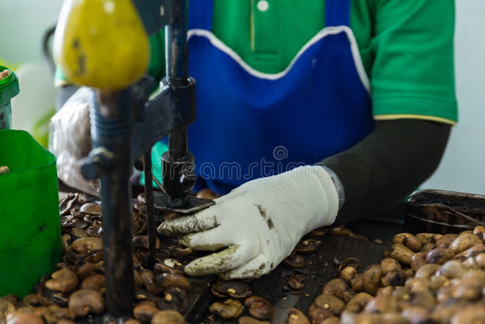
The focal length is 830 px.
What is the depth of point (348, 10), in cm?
125.5
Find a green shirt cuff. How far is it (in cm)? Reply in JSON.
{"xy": [415, 109], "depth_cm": 124.1}
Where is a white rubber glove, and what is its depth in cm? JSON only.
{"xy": [257, 222], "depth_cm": 99.4}
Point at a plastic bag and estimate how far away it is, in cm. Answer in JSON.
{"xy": [73, 140], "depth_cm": 115.7}
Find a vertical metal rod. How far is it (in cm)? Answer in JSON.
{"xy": [116, 197], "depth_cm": 80.7}
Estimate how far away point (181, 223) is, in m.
0.977
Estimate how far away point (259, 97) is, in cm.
130.2
